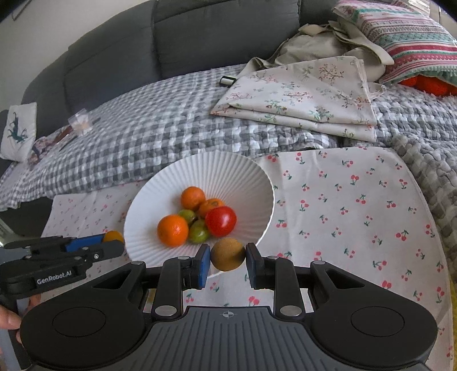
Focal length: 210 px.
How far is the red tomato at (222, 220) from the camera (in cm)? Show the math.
Actual span ≈ 3.8 cm
Edges: (207, 228), (235, 214)
Apparent span = √((235 - 207)² + (228 - 214)²) = 31 px
Distance = focal length × actual span / apparent span = 210 × 3.8 / 31 = 25.7 cm
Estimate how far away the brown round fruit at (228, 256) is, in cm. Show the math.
Actual span ≈ 2.2 cm
Edges: (228, 237), (228, 271)
Apparent span = 271 - 237 = 34 px
Distance = focal length × actual span / apparent span = 210 × 2.2 / 34 = 13.6 cm
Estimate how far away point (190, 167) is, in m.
0.34
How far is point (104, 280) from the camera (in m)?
0.07
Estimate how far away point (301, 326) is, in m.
0.05
